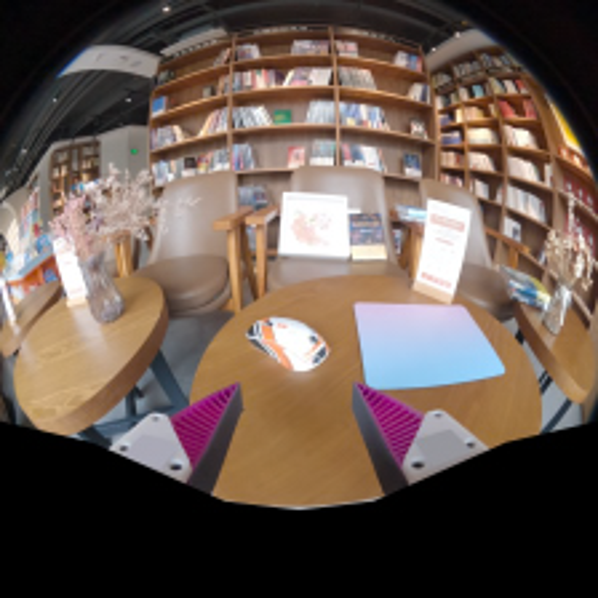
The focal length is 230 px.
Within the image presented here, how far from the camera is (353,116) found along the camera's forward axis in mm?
1358

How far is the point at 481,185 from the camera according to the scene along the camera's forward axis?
6.259ft

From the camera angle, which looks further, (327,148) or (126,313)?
(327,148)

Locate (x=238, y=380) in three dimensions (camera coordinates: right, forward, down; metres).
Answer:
(-0.080, 0.290, 0.109)

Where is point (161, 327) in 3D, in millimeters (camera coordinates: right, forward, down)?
(-273, 404, 58)

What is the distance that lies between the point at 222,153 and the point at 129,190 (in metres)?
1.640

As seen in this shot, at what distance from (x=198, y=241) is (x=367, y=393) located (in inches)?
42.05

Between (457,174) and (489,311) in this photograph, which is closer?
(489,311)

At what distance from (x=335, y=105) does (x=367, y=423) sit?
77.88 inches

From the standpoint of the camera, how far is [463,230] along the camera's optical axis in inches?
14.67

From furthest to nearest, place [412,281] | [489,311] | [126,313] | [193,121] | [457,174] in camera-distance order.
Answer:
[457,174]
[193,121]
[489,311]
[412,281]
[126,313]

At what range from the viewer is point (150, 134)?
1.362 m

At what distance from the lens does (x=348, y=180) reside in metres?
0.959

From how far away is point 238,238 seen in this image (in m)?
0.823

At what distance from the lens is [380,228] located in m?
0.922

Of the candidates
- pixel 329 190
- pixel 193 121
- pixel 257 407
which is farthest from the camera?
pixel 193 121

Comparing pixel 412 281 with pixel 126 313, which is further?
pixel 412 281

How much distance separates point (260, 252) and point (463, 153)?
344.2 cm

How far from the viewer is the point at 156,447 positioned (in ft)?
0.222

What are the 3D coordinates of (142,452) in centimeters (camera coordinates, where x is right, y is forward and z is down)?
(-6.3, 6.1, 6.3)

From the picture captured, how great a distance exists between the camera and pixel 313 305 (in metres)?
0.447

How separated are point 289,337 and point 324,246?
2.224ft

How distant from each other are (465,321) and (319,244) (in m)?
0.664
